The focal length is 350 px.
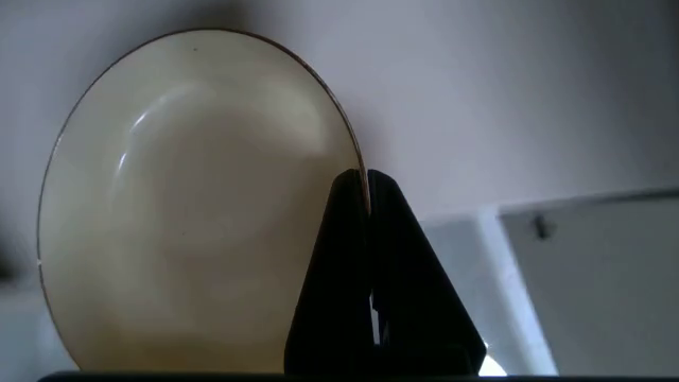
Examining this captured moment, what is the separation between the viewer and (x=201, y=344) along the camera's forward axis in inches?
6.21

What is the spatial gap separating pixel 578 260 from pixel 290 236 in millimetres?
276

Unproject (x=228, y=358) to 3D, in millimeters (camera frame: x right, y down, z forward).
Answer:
(-48, 74, 152)

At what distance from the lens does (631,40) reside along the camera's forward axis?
185 mm

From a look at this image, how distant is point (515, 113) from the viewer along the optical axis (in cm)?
19.2

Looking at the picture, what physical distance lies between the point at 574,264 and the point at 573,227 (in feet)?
0.142

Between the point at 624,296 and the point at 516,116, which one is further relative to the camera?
the point at 624,296

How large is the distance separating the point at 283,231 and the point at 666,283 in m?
0.234

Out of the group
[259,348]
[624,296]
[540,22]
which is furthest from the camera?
[624,296]

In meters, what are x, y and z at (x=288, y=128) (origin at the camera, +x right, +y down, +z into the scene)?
(-0.022, -0.027, 0.154)

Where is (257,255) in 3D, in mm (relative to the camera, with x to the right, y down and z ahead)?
(-37, 30, 161)

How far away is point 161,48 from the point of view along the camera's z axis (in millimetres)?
149

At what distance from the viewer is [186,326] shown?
0.162m

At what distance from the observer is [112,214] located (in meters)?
0.169

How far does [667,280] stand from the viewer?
208 millimetres

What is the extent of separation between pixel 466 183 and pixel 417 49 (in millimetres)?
83

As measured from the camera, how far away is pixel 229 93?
0.520 feet

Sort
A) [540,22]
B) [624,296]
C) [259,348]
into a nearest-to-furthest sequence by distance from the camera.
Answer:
1. [259,348]
2. [540,22]
3. [624,296]

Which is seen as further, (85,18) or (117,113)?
(85,18)

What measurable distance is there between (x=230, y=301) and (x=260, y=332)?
21 mm

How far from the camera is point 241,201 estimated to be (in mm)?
163

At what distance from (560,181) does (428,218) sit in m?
0.072

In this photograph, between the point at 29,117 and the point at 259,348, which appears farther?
the point at 29,117
